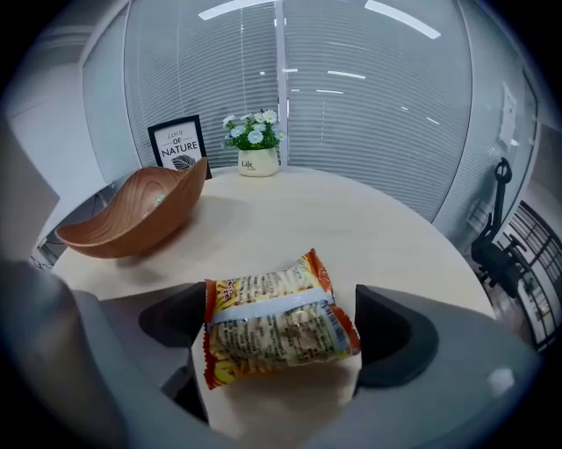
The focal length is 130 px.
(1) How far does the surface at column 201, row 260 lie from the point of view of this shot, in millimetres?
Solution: 138
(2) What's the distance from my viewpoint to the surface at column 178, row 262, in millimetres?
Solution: 135
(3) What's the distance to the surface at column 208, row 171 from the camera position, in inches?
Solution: 15.2
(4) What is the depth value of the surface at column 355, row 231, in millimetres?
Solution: 165
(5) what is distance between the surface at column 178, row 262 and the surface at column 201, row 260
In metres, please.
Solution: 0.032
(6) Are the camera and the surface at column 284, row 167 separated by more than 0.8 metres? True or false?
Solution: False
